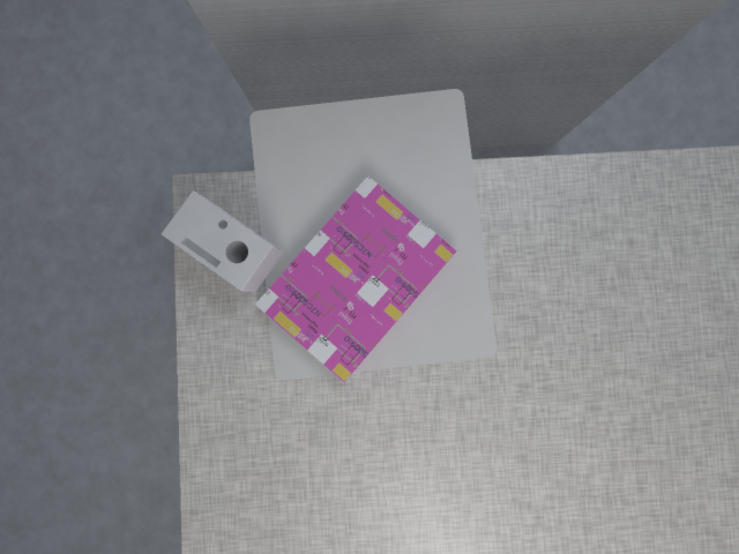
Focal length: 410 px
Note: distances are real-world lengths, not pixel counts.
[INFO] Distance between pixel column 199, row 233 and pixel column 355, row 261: 8.1 inches
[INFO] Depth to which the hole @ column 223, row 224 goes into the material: 0.4 inches
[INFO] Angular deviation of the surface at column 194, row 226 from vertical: 90°
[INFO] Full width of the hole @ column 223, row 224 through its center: 0.5 inches
